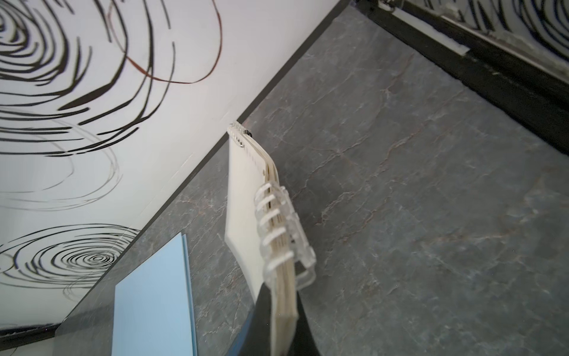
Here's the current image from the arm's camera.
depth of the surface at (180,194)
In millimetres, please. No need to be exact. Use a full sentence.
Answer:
Along the camera's viewing axis, the surface at (180,194) is 373 mm out.
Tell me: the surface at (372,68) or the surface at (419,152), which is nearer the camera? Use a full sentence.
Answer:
Between the surface at (372,68) and the surface at (419,152), the one that comes first in depth is the surface at (419,152).
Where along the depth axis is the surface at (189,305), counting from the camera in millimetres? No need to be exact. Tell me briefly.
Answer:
The depth of the surface at (189,305) is 290 mm.
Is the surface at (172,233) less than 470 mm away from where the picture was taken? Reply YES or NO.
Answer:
YES
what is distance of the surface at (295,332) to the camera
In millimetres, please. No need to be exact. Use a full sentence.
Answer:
The surface at (295,332) has a depth from the camera of 64 mm.
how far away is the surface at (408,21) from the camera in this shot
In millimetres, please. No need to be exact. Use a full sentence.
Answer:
The z-distance from the camera to the surface at (408,21) is 228 mm.
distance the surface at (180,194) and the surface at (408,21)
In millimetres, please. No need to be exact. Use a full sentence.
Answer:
A straight line from the surface at (180,194) to the surface at (408,21) would be 414 mm long.
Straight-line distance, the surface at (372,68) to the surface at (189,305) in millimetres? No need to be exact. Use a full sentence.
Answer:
The estimated distance from the surface at (189,305) to the surface at (372,68) is 369 mm.
